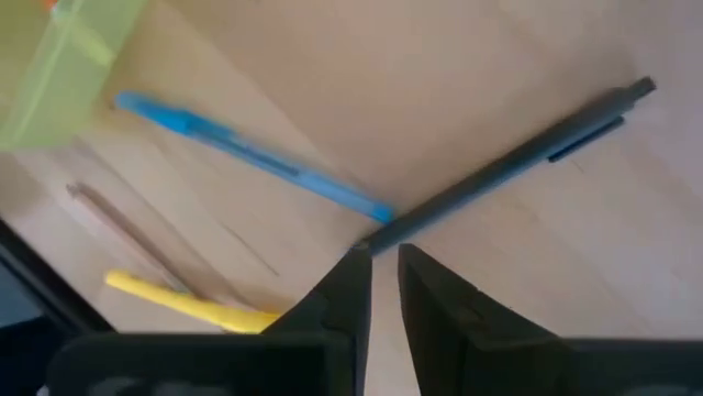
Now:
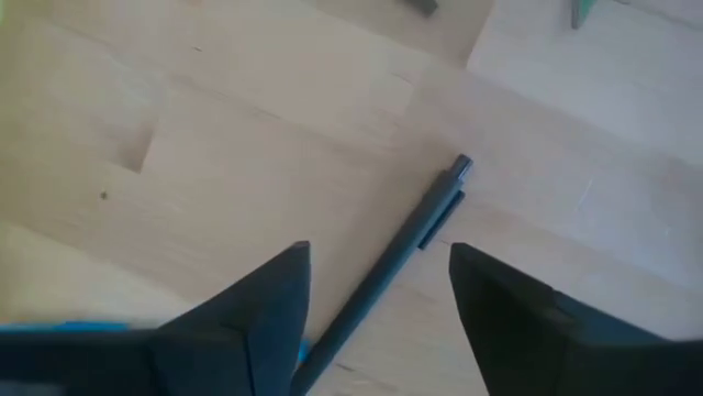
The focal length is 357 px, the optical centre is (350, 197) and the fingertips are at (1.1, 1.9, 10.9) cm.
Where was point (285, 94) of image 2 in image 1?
out of view
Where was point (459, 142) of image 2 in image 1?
[649, 65]
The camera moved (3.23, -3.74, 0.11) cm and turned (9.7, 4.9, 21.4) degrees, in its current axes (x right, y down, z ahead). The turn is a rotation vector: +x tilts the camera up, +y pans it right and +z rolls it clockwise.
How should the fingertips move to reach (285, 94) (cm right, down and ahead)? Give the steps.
Match in image 1: out of view, so can't triangulate
Depth ≈ 14.7 cm
Right of the camera = (x - centre x) × depth / focal length = (285 - 350) × 14.7 / 357 = -2.7 cm
Down from the camera = (y - centre y) × depth / focal length = (94 - 197) × 14.7 / 357 = -4.2 cm
Offset = (right, down, depth) - fingertips = (-2.7, -4.2, 14.7) - (1.1, 1.9, 10.9) = (-3.8, -6.1, 3.8) cm
Would the fingertips close on that exact spot? no
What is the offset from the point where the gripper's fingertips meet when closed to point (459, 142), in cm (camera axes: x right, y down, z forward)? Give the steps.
Match in image 1: (649, 65)
Lens distortion: small
Without the rotation = (649, 65) rotated by (-9.7, -4.9, -21.4) degrees = (535, 53)
Parallax in y = 53 - 142 = -89 px
Pixels from centre = 53 - 197 = -144 px
Depth = (focal length × move down - pixels from centre × move ahead) / parallax = (357 × (-3.74) - (-144) × 0.11) / (-89) = (-1335.18 - (-15.84)) / (-89) = -1319.34 / (-89) = 14.8 cm
Right of the camera = (x - centre x) × depth / focal length = (459 - 350) × 14.8 / 357 = 4.5 cm
Down from the camera = (y - centre y) × depth / focal length = (142 - 197) × 14.8 / 357 = -2.3 cm
Offset = (right, down, depth) - fingertips = (4.5, -2.3, 14.8) - (1.1, 1.9, 10.9) = (3.4, -4.2, 3.9) cm
Would the fingertips close on that exact spot? no
